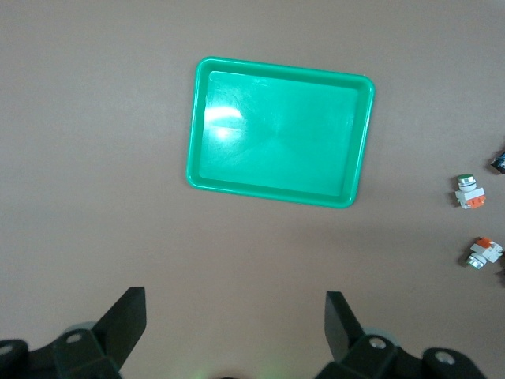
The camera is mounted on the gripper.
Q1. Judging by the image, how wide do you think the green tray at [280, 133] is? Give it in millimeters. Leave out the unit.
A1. 336

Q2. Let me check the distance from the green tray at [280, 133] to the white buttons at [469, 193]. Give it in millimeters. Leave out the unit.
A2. 382

